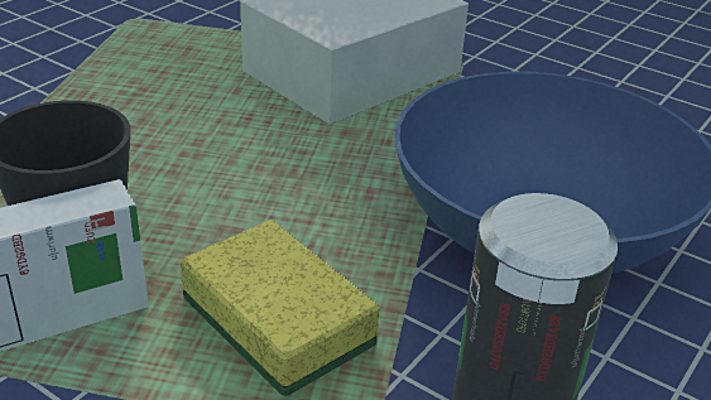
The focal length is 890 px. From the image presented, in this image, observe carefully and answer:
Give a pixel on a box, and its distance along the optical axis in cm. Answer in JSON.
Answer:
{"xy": [351, 39], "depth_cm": 64.3}

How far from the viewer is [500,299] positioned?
0.338 metres

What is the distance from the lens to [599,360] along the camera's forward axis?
47.3 cm

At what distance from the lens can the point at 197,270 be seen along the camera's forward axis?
1.557ft

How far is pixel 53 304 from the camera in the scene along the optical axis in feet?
1.504

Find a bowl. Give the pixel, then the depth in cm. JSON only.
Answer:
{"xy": [557, 154], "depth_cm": 61.0}

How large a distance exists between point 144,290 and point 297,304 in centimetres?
8.9

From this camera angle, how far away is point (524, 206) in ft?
1.156

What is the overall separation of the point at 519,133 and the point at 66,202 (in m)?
0.311

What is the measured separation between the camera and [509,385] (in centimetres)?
35.7

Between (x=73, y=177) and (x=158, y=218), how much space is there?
0.102 m

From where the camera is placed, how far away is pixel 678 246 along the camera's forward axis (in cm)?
55.9

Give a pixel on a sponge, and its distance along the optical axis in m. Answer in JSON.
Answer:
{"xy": [279, 305], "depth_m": 0.454}

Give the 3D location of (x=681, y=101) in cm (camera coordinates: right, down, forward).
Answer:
(26.2, -7.9, 71.9)

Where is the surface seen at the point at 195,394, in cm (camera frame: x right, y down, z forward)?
(-8.0, 9.7, 44.0)

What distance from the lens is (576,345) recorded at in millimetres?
346
